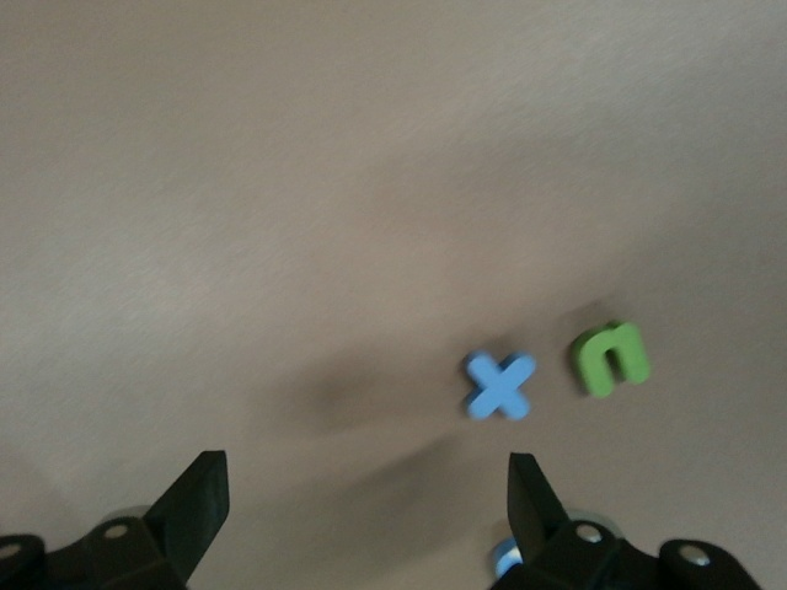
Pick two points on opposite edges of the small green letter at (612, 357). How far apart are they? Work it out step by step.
Real size ≈ 2.5 cm
Edge pixels: (577, 371), (642, 346)
Size in the image = √((642 − 577)² + (371 − 346)²) = 70 px
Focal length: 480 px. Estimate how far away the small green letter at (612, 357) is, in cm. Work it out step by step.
Distance = focal length × real size / size in the image = 480 × 2.5 / 70 = 17.1 cm
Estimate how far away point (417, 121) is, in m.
0.170
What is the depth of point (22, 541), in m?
0.100
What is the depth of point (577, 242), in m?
0.178
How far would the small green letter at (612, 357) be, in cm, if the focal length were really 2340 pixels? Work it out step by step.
Distance = focal length × real size / size in the image = 2340 × 2.5 / 70 = 83.6 cm
